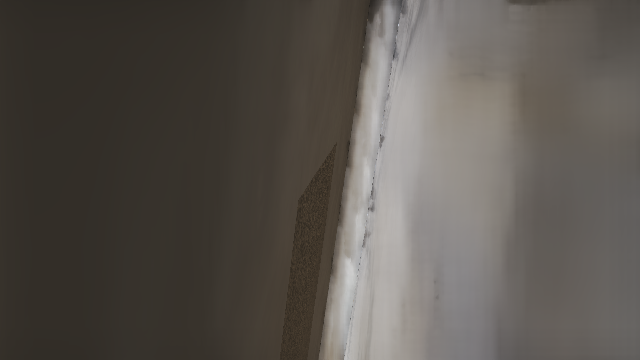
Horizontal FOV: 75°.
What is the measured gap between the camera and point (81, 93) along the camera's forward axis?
5.07 inches

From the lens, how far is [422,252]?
0.300 meters

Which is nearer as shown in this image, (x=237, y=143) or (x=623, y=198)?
(x=623, y=198)

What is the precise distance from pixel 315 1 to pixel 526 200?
1.454 feet

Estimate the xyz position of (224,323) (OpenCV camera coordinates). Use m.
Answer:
(-0.075, 0.113, 0.328)

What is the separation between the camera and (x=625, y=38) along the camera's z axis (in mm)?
89

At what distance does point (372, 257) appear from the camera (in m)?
0.974

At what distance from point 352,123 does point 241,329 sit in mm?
1661

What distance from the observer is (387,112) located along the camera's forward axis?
1.502 meters

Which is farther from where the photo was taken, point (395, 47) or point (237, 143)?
point (395, 47)

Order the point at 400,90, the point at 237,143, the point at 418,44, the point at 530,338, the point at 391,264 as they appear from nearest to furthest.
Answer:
the point at 530,338 → the point at 237,143 → the point at 391,264 → the point at 418,44 → the point at 400,90

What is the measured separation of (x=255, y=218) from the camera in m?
0.375

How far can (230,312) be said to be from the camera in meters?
0.340

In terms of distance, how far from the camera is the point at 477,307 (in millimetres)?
158

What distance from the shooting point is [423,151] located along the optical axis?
1.243 ft

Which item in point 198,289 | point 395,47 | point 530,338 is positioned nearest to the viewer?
point 530,338

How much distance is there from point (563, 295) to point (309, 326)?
123.0 cm

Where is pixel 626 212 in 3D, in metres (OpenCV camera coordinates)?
(0.058, 0.006, 0.079)

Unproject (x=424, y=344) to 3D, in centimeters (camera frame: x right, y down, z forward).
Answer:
(6.1, 9.6, 24.4)

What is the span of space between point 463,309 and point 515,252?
0.185ft

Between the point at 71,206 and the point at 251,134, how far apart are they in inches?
7.68

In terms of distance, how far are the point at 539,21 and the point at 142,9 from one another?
0.141 meters

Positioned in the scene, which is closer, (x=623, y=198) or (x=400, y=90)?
(x=623, y=198)
